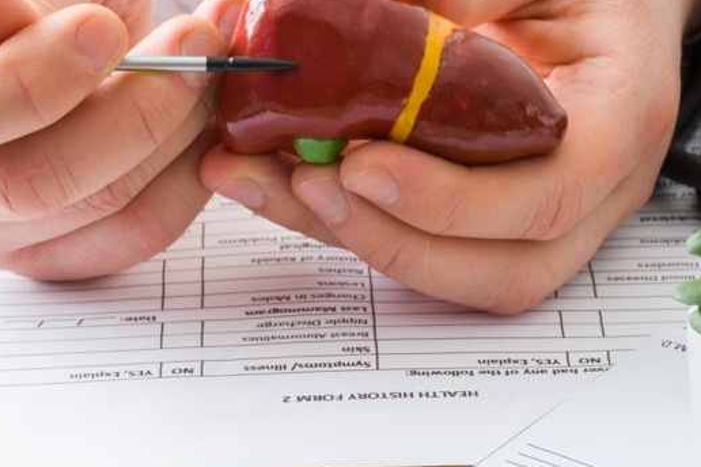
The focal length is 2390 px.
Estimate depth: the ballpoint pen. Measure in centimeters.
Its depth is about 64.8 centimeters.
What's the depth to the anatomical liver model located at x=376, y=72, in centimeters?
Looks like 65.3 centimeters.
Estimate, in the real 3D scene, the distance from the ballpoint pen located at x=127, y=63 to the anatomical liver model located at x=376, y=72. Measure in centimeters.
About 6.8 centimeters apart.
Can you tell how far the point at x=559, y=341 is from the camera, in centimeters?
Estimated at 68.8 centimeters.
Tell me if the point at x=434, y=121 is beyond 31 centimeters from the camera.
yes
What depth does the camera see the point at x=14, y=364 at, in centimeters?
I'd say 68.8 centimeters.
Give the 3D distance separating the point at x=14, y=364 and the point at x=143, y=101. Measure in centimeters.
That's roughly 8.9 centimeters.
